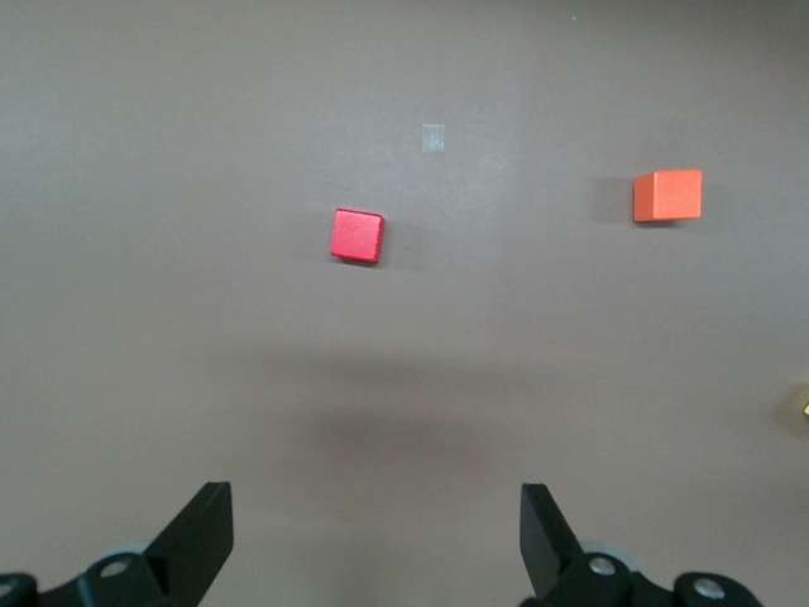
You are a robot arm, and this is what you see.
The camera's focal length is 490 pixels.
How far away does the red block located at [358, 230] sit from the point where this was shot in m?
Around 0.503 meters.
The gripper should point straight at the red block located at [358, 230]. How far must it move in each in-plane direction in m?
It needs 0.042 meters left and 0.112 meters up.
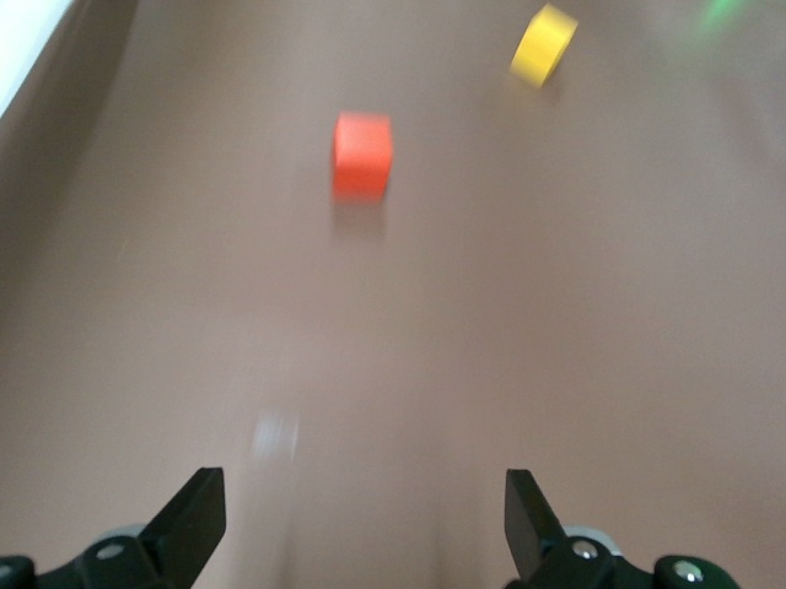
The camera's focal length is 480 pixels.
How far away does the red block located at [361, 138] sit from the point where this was shot in m?
Around 0.427 meters.
The gripper should point straight at the red block located at [361, 138]. How far must it move in each in-plane direction in m?
It needs 0.022 meters left and 0.184 meters up.
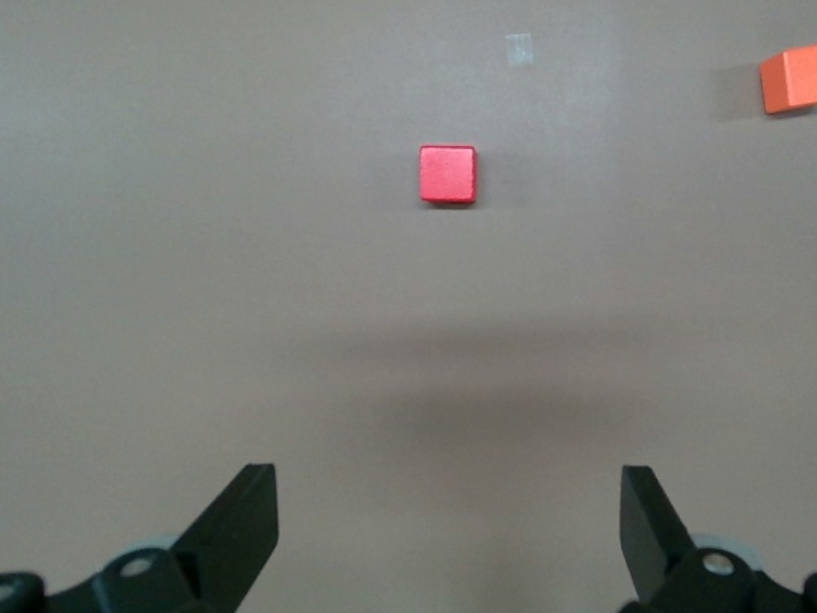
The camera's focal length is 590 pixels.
How far away does the red block located at [446, 167] sit from the point where this was shot in m?
Around 0.517 meters.
The gripper should point straight at the red block located at [446, 167]. How far must it move in each in-plane direction in m?
It needs 0.026 meters left and 0.110 meters up.
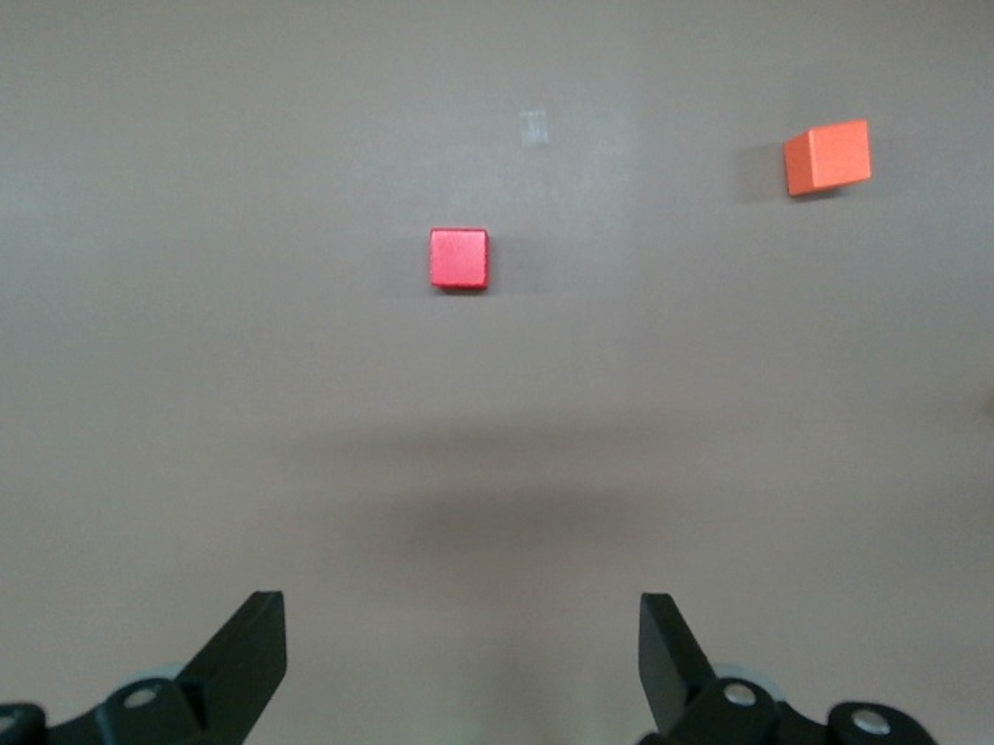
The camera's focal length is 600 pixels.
How far away does the red block located at [457, 249] sit from the point where this was shot in m?
Around 0.513 meters.
The gripper should point straight at the red block located at [457, 249]. How far must it move in each in-plane direction in m?
It needs 0.028 meters left and 0.142 meters up.
